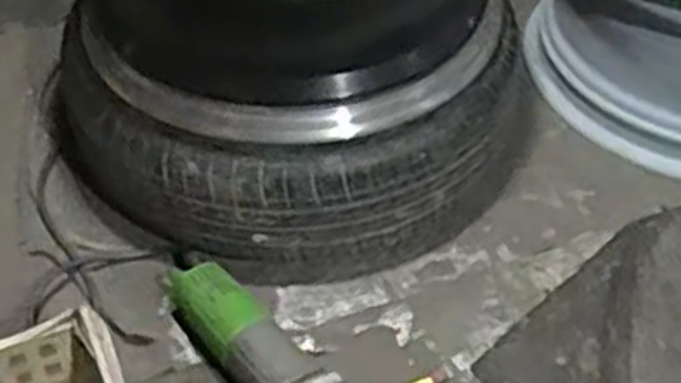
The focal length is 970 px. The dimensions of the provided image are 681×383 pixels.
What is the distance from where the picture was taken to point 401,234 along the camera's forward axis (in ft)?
3.263

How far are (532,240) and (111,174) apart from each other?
17.44 inches

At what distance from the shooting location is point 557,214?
1055 mm

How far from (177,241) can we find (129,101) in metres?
0.152

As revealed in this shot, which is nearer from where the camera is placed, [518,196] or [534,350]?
[534,350]

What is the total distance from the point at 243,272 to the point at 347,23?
28.4 cm

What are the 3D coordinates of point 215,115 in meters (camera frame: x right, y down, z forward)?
(-0.118, -0.073, 0.914)

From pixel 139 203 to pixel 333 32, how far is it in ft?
0.894

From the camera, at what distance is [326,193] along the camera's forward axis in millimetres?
921

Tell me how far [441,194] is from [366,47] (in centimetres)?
17.6

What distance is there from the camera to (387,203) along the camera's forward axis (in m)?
0.949

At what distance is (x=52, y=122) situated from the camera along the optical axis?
1.137 meters

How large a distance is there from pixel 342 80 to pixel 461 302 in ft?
0.824

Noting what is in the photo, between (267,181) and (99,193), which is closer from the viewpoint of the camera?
(267,181)

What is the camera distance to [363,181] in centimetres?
92.6

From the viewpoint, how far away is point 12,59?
1.276 meters

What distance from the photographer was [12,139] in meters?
1.133

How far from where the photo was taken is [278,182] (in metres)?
0.911

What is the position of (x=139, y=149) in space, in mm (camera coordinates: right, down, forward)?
(-195, -41, 943)

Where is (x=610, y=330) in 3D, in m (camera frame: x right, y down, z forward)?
(0.257, 0.130, 0.940)
